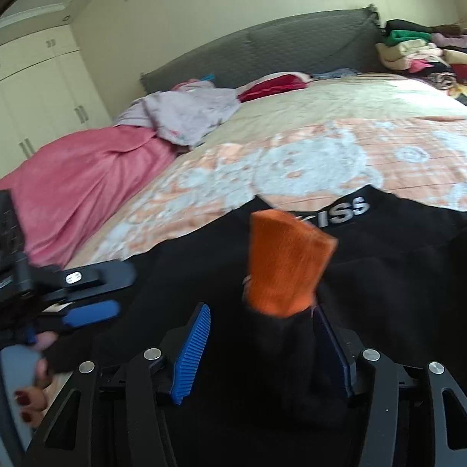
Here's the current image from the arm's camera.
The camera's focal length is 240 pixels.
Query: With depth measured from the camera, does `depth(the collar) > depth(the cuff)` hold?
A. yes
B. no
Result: A
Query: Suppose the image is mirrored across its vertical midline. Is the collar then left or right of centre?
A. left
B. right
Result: A
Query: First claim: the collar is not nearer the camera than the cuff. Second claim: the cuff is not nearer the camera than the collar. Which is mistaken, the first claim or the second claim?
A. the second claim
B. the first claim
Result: A
